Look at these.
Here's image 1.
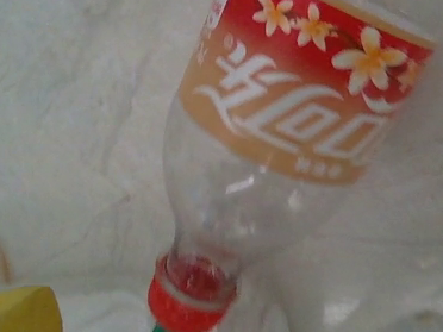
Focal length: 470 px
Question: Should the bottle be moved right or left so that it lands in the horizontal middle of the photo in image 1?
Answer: Left

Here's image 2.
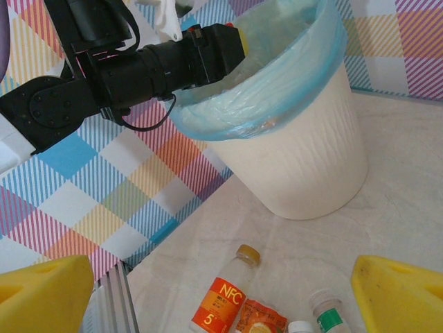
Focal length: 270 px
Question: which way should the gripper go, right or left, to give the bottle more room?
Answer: Left

